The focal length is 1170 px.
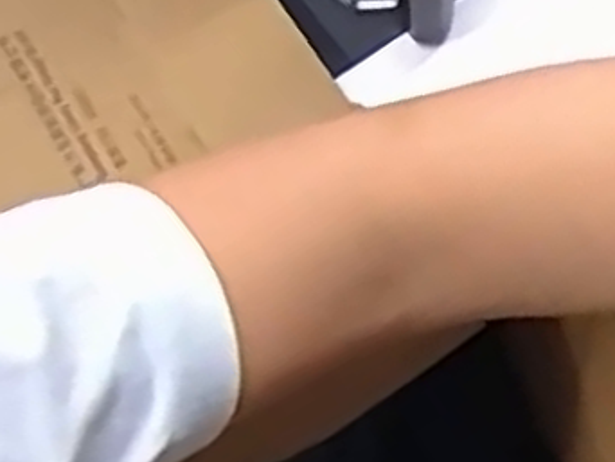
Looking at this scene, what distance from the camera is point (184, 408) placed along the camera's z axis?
1.046ft

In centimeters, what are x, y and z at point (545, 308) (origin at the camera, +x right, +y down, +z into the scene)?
(7.4, 2.4, 36.2)

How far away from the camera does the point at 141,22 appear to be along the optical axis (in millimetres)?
513

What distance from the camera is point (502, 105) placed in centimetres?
34.6

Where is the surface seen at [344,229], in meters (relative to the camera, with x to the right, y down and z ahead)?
(0.011, -0.001, 0.334)

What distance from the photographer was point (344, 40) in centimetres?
48.5

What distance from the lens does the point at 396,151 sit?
335 millimetres

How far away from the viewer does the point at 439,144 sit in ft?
1.103

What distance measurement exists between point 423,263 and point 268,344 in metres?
0.050

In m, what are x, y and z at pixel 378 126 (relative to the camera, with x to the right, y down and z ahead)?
(0.021, -0.031, 0.347)

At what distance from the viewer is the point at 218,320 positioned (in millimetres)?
318

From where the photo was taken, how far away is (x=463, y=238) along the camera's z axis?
0.332 m

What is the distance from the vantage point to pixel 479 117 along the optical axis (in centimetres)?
34.3

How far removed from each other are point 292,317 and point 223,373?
0.030 metres
